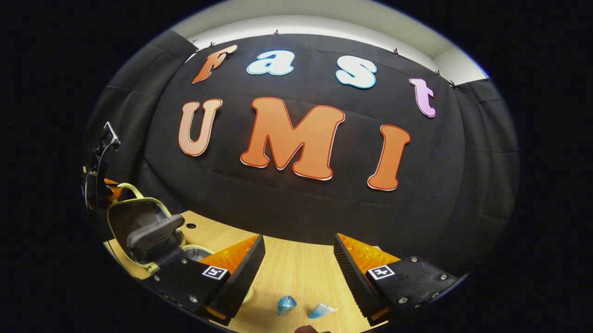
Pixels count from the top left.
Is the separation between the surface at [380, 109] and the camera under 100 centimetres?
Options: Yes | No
Yes
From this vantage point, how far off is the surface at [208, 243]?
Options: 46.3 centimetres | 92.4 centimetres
46.3 centimetres
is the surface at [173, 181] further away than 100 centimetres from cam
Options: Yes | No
No
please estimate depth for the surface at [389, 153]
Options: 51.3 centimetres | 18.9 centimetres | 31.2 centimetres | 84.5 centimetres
51.3 centimetres
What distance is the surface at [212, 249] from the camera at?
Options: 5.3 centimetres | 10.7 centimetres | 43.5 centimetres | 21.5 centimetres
43.5 centimetres
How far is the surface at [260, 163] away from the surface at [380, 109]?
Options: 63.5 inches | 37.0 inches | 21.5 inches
21.5 inches
